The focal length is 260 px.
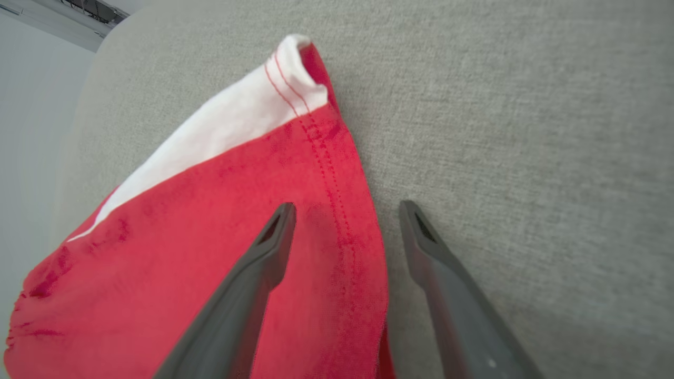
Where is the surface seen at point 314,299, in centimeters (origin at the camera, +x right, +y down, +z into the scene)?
(-1.0, 4.7, 11.0)

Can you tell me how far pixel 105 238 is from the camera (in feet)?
0.571

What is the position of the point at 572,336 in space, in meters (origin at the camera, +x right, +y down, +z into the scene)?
(0.068, 0.043, 0.073)

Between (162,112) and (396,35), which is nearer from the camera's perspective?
(396,35)

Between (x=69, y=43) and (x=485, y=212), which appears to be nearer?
(x=485, y=212)

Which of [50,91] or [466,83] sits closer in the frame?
[466,83]

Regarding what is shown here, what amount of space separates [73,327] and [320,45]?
270 millimetres

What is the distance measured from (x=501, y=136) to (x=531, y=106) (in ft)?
0.045

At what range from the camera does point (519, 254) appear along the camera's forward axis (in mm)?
82

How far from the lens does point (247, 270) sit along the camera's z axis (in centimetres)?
7.2

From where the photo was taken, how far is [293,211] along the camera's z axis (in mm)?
102

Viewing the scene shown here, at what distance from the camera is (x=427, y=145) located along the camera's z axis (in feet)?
0.336

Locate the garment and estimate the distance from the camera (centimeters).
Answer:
(221, 210), 13.9 centimeters

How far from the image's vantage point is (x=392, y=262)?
10.2 centimetres

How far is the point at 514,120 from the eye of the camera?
0.296 ft

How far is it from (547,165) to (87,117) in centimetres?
46.0

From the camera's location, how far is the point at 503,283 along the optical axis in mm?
83
